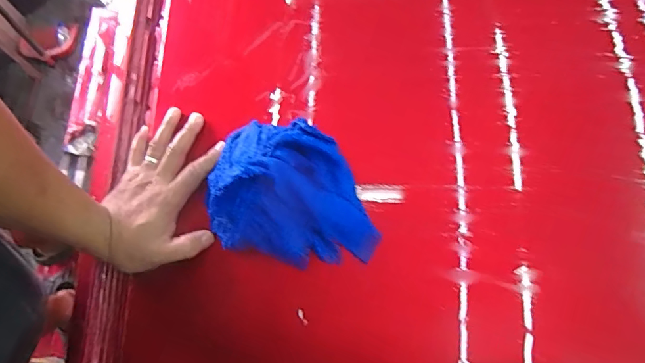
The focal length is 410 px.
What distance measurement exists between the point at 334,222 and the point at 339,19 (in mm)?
1014

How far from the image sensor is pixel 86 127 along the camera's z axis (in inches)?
52.64

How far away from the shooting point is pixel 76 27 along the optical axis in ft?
7.63

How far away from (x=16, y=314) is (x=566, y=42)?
7.112ft

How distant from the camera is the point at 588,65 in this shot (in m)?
1.83

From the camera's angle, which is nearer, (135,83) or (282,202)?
(282,202)

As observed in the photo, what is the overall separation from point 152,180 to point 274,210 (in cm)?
15.1

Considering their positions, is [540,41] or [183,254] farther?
[540,41]

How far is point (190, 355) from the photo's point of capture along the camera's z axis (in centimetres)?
44.5

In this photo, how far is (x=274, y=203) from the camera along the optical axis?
41.0cm

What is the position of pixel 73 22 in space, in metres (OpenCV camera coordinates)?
(-1.477, -0.940, 2.415)

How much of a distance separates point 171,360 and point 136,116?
30.1cm

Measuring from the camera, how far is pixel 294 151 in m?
0.42

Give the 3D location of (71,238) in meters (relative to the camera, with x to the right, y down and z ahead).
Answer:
(-0.246, 0.056, 0.399)

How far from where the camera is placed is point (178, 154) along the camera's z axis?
46.3cm

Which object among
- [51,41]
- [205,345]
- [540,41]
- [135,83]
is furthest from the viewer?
[51,41]

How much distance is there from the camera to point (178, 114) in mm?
492

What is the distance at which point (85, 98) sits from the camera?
1384 mm

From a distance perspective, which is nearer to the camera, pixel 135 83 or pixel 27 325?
pixel 27 325

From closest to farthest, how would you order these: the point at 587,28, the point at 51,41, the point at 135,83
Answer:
the point at 135,83 → the point at 587,28 → the point at 51,41

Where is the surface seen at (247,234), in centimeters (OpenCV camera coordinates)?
(-7.7, 5.4, 41.7)

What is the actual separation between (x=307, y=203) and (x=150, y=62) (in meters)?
0.32

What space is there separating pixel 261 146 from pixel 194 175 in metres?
0.08
